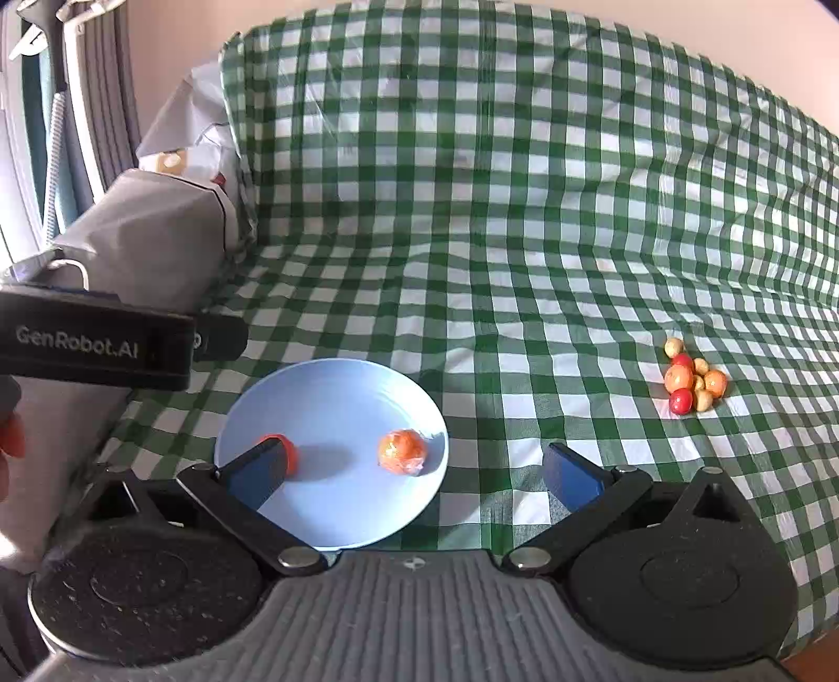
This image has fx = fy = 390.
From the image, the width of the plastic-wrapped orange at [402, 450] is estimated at 3.8 centimeters.
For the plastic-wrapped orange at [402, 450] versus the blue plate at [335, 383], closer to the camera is the plastic-wrapped orange.
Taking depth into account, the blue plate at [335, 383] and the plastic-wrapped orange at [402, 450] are 10.9 centimeters apart.
